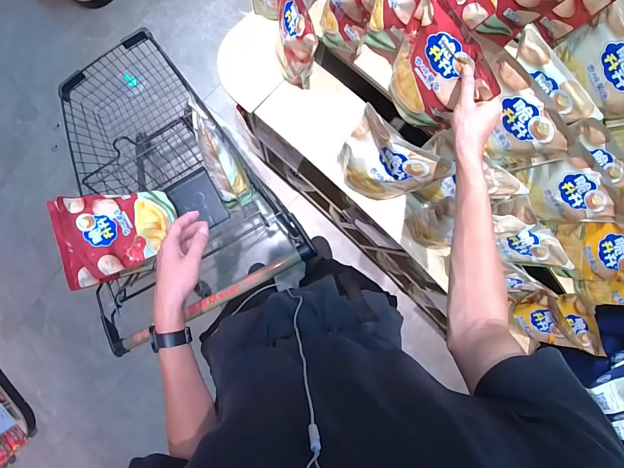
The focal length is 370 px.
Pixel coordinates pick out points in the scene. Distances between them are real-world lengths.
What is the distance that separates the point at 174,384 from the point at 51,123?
5.809ft

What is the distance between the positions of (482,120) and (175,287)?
1.631ft

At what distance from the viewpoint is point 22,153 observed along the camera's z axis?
1.502 metres

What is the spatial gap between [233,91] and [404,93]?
41.4cm

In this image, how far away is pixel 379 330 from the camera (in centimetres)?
50.3

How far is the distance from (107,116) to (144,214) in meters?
0.541

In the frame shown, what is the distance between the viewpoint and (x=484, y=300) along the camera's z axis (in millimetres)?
424

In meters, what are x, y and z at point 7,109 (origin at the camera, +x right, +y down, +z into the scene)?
(-1.773, -0.738, 1.499)

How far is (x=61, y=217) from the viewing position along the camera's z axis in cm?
62.9

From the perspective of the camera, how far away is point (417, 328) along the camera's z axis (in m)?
1.586

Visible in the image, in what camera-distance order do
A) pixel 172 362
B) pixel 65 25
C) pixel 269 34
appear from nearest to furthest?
1. pixel 172 362
2. pixel 269 34
3. pixel 65 25

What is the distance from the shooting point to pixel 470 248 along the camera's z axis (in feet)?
1.502

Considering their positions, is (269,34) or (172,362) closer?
(172,362)

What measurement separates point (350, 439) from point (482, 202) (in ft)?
1.181

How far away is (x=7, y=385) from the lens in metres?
1.498

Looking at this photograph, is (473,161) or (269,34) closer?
(473,161)

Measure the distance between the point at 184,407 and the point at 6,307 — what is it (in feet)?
6.130

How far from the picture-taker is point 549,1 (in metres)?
0.391

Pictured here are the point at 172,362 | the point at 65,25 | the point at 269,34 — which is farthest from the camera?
the point at 65,25

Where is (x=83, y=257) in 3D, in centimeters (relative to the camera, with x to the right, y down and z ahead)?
(-45.7, 5.4, 62.9)

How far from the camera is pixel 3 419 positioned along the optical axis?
129.5 centimetres

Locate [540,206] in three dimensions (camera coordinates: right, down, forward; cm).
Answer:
(48.5, -4.8, 65.4)

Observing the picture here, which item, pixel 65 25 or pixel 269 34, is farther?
pixel 65 25
